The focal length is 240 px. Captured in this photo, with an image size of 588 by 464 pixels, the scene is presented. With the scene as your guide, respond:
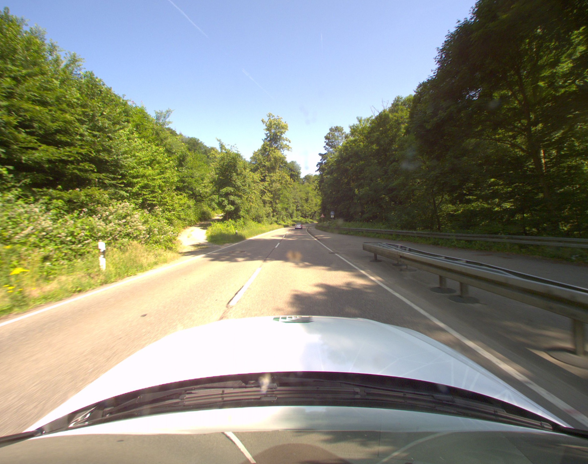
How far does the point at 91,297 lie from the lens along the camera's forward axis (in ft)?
17.1

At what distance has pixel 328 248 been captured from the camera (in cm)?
1605

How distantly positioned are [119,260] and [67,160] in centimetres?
569

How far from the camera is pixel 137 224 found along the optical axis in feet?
37.7

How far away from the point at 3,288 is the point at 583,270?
561 inches

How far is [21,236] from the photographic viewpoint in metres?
6.92

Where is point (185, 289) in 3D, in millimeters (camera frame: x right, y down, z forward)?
(-2625, 1363, 5905)

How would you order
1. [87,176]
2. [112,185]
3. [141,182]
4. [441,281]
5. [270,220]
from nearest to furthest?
[441,281]
[87,176]
[112,185]
[141,182]
[270,220]

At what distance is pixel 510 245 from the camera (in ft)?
34.9

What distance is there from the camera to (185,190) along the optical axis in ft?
113

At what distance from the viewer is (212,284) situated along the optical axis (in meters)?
6.31

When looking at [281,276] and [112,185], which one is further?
[112,185]

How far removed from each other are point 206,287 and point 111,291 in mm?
2179

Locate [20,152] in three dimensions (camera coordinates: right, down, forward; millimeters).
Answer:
(-10657, -3062, 9188)

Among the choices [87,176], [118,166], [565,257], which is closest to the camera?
[565,257]

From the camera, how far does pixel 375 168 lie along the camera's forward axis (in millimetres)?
25496

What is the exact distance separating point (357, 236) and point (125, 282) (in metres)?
20.5

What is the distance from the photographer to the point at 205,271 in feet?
26.6

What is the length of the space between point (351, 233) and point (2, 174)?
80.4 ft

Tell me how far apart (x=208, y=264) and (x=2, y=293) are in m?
5.41

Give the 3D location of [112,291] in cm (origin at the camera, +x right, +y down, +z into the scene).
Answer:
(-427, 138, 571)

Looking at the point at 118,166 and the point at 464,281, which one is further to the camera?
the point at 118,166
